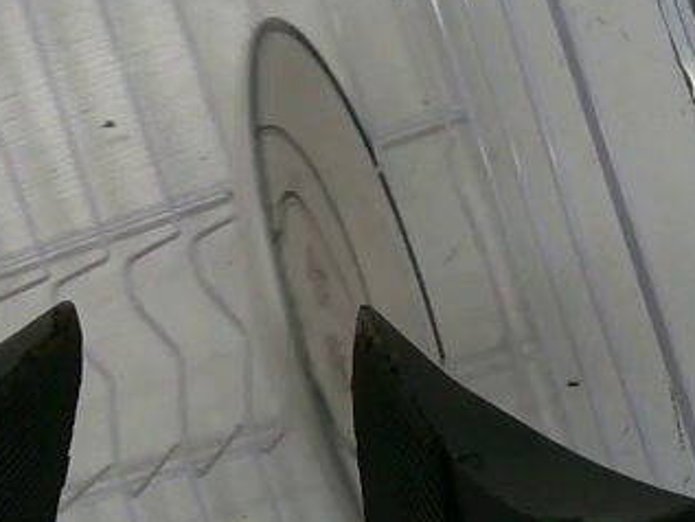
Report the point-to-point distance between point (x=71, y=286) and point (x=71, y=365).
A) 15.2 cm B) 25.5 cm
B
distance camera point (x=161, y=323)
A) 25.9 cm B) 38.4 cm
B
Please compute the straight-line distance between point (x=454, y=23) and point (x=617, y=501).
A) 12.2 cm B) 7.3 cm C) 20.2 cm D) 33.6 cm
D
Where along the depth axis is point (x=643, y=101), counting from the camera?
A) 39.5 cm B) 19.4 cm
A
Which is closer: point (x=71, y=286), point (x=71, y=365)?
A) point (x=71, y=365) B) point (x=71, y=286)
A
